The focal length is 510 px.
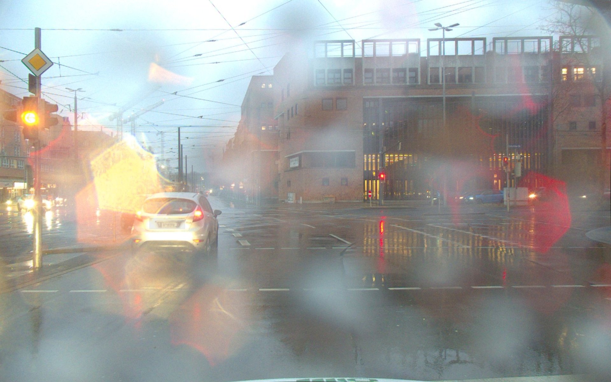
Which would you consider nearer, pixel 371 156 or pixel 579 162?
pixel 371 156

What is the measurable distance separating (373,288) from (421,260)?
35.3m

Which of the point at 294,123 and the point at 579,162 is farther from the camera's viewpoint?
the point at 579,162

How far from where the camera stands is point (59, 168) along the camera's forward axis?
10.5 metres

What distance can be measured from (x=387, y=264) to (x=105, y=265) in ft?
19.4

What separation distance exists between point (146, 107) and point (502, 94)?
206 ft

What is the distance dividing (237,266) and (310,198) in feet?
184

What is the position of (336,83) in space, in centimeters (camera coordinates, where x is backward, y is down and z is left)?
(-6681, -1295, -339)

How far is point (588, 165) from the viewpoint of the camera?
6531 centimetres

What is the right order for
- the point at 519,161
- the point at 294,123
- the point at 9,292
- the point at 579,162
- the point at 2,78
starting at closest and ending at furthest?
the point at 9,292
the point at 2,78
the point at 519,161
the point at 294,123
the point at 579,162

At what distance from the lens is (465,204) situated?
45.3 meters

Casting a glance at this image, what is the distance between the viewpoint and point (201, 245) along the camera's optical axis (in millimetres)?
10732

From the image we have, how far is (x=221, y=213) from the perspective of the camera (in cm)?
1085

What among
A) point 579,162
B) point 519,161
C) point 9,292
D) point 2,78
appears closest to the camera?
point 9,292

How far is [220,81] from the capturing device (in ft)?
69.1

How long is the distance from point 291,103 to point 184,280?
212 feet

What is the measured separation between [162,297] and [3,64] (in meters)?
5.33

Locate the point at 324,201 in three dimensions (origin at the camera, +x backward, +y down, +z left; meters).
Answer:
(-66.77, 1.70, -1.79)

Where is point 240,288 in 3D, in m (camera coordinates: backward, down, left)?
(-8.05, 1.50, 1.10)

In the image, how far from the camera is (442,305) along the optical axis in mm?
41486

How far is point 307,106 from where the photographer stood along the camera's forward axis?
66.9 metres

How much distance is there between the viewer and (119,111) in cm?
1089

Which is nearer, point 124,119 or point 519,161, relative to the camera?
point 124,119
